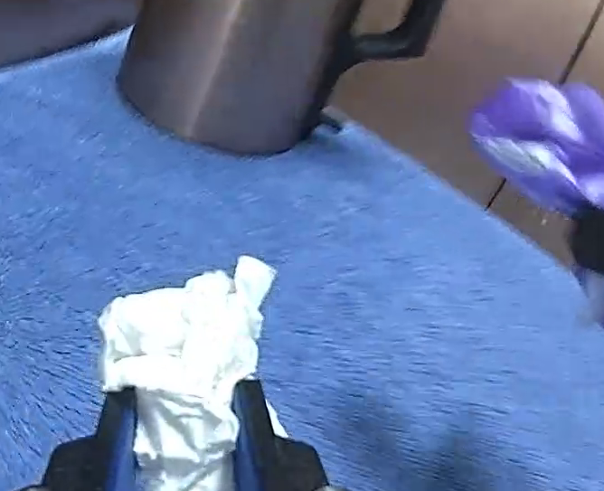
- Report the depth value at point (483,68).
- 39.3 in.
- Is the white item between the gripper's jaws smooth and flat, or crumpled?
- The white item is crumpled.
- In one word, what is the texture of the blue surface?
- Fuzzy
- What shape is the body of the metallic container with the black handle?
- Its body is roughly cylindrical.
